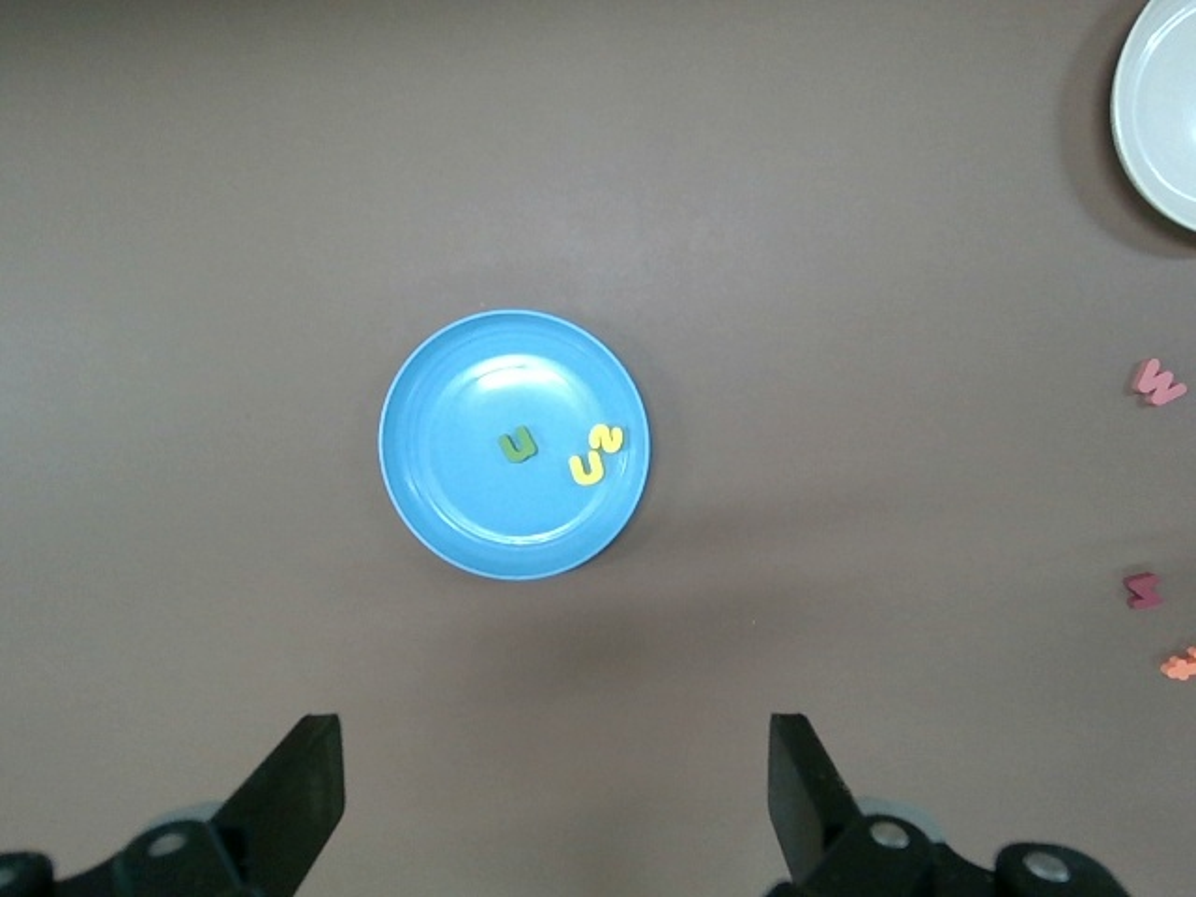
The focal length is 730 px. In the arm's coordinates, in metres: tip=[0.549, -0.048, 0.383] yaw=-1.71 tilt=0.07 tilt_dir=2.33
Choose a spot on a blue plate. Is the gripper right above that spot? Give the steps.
Blue plate: at (449, 496)
Spot straight below the gripper: (611, 468)
Gap right in the picture ≈ -0.123 m
Gap up in the picture ≈ -0.021 m
Picture right, in the arm's axes = (cos(yaw), sin(yaw)) = (cos(-1.71), sin(-1.71)) = (-0.139, -0.990)
Picture up, in the arm's axes = (-sin(yaw), cos(yaw)) = (0.990, -0.139)
Move = gap right × picture right + gap up × picture up = -0.123 × (-0.139, -0.990) + (-0.021) × (0.990, -0.139) = (-0.004, 0.125) m
New position = tip + move = (0.549, -0.048) + (-0.004, 0.125) = (0.545, 0.077) m
Length of the move = √((-0.004)² + 0.125²) = 0.125 m
Lined up (within 0.02 m)? 0.125 ≥ 0.02, so no
